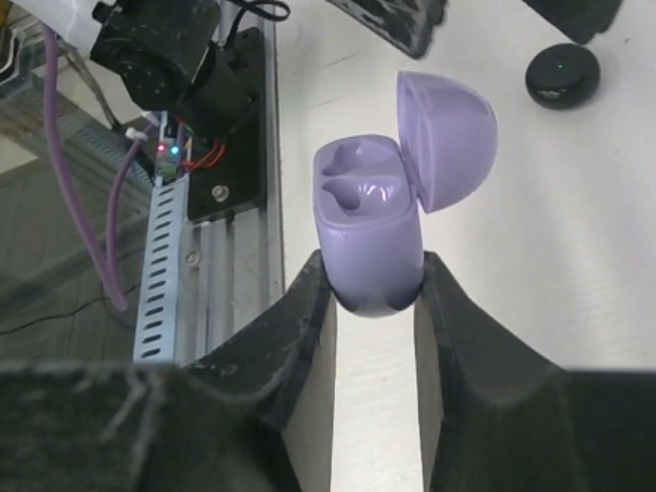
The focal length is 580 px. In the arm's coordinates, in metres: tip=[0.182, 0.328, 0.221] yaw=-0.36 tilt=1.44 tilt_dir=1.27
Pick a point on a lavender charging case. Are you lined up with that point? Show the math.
Lavender charging case: at (374, 183)
Spot straight below the gripper: (379, 264)
Offset right in the picture: about 0.015 m
Offset up in the picture: about -0.002 m
Picture right, in the arm's axes = (cos(yaw), sin(yaw)) = (cos(-0.36), sin(-0.36)) = (0.936, -0.352)
Picture up, in the arm's axes = (-sin(yaw), cos(yaw)) = (0.352, 0.936)
Move = offset right * picture right + offset up * picture up = 0.015 * (0.936, -0.352) + (-0.002) * (0.352, 0.936) = (0.013, -0.007) m
Target = tip + move = (0.182, 0.328) + (0.013, -0.007) = (0.195, 0.321) m
Length of the move = sqrt(0.013^2 + (-0.007)^2) = 0.015 m
Lined up (within 0.02 m)? 0.015 < 0.02, so yes
